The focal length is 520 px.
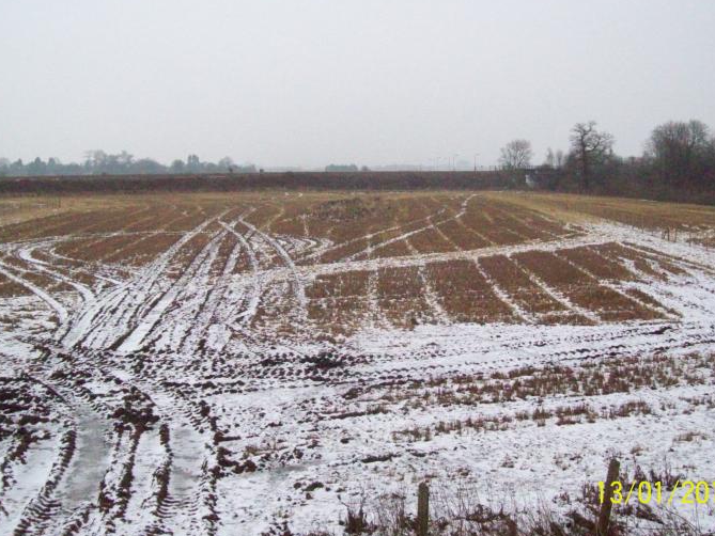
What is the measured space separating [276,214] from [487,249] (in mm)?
24724

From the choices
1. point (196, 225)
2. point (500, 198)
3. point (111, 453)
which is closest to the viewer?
point (111, 453)

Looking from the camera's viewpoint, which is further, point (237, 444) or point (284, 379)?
point (284, 379)

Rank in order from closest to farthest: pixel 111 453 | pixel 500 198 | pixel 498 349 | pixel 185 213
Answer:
pixel 111 453
pixel 498 349
pixel 185 213
pixel 500 198

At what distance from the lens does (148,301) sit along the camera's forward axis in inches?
841

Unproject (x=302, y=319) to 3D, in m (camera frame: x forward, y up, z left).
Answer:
(19.26, -1.89, 1.99)

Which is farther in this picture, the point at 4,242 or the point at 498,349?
the point at 4,242

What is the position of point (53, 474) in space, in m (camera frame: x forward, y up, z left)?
(9.60, -3.73, 5.48)

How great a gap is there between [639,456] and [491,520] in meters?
3.53

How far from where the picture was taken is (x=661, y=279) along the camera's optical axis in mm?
24655

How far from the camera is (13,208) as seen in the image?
57.9 m

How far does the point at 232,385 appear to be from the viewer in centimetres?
1351

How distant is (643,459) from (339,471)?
5.52 meters

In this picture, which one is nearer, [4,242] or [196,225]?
[4,242]

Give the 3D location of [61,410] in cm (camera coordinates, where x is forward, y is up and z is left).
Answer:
(1211, -326, 677)

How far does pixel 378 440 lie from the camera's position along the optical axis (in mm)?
10702

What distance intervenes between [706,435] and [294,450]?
8.10 meters

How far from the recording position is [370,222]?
4343cm

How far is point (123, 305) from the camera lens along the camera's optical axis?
20.7 m

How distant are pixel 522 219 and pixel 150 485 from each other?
41.1 meters

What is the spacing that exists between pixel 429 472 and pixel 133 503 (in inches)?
199

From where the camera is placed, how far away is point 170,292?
22.9 metres

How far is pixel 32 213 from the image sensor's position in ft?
173
